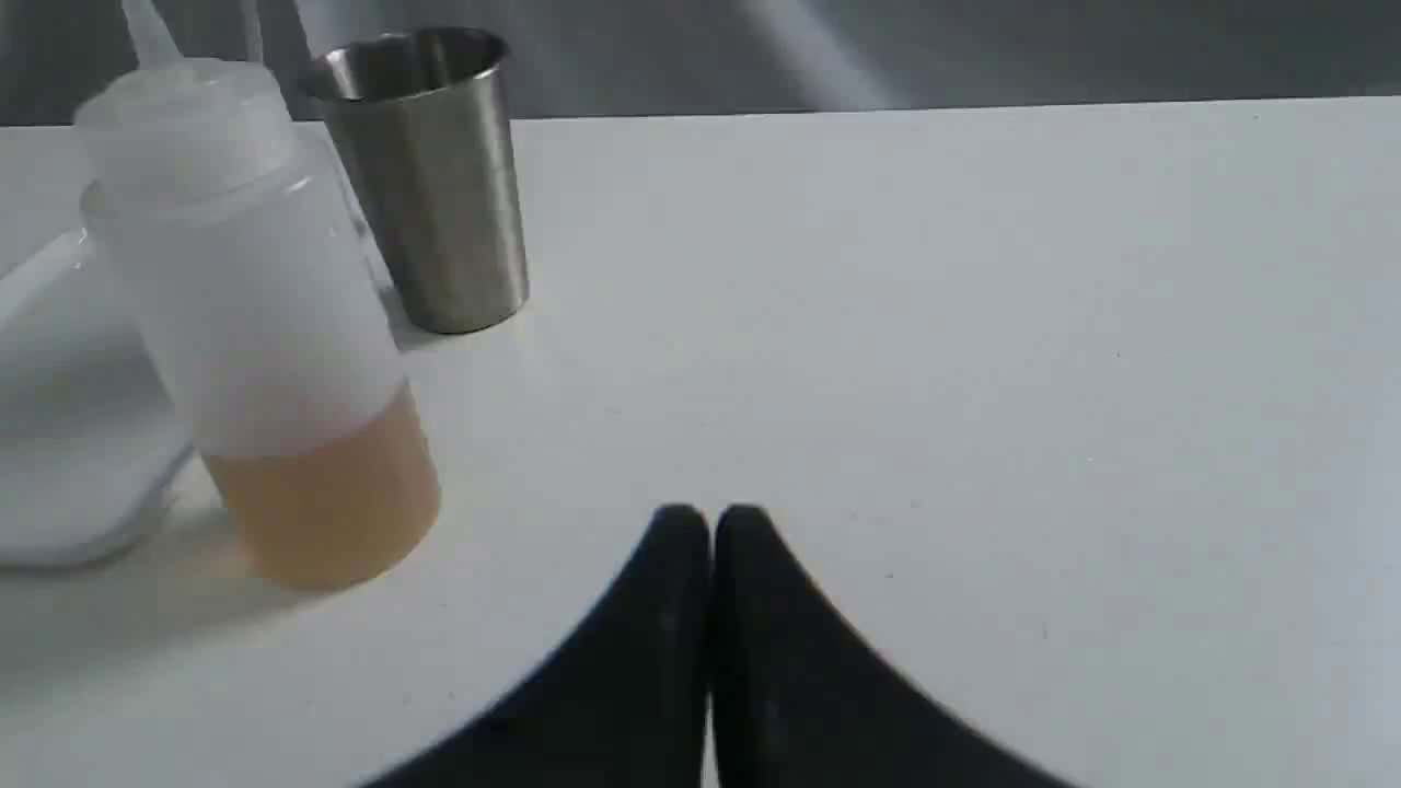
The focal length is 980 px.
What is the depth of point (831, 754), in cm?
6.5
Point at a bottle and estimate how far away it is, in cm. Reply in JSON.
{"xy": [216, 215], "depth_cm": 27.4}
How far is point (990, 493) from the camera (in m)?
0.373
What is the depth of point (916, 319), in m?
0.470
